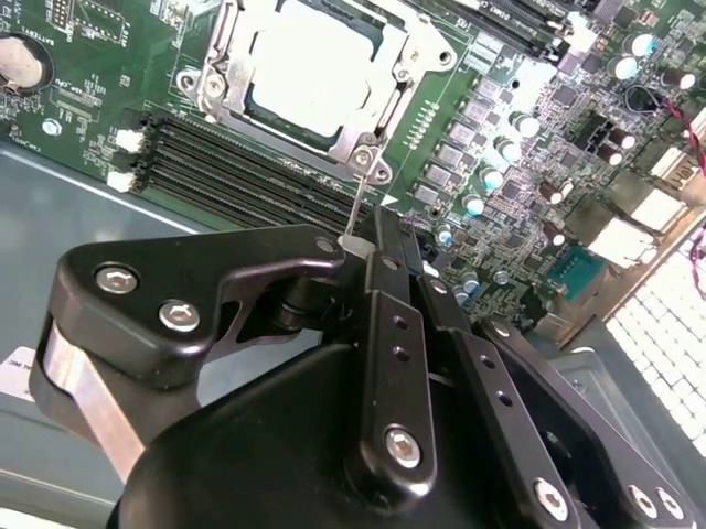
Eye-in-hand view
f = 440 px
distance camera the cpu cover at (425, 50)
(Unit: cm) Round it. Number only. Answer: 18
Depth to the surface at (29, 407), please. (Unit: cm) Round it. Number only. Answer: 12
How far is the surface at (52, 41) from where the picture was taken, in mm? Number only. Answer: 181
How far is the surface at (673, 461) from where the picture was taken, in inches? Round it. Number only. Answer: 6
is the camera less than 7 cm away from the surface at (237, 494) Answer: yes
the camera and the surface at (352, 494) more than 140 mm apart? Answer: no
